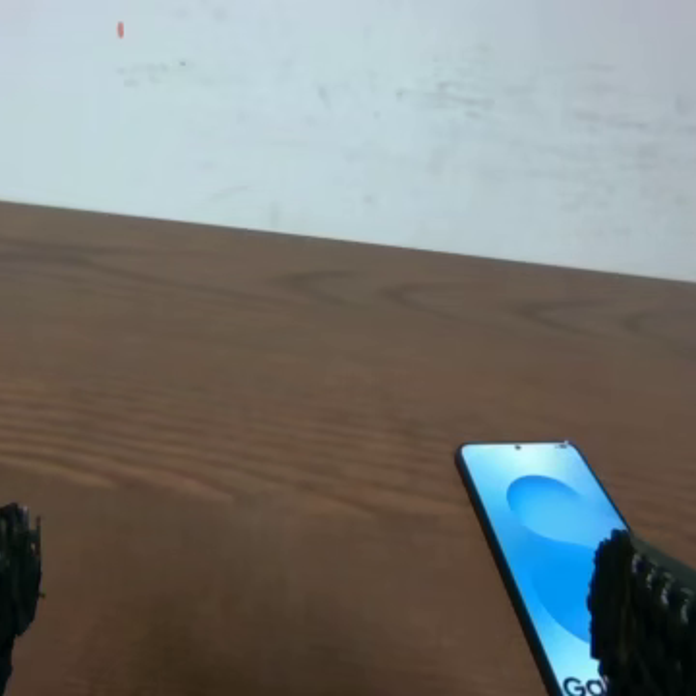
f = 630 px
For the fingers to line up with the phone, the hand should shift 12.2 cm right.
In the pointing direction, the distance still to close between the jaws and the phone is 18.4 cm.
